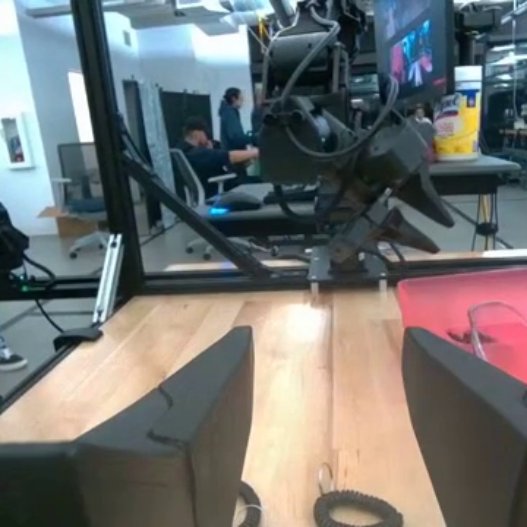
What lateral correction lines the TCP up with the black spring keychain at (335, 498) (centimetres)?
Just about 2.3 cm right.

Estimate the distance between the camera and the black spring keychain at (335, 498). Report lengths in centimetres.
33.2 cm from the camera.

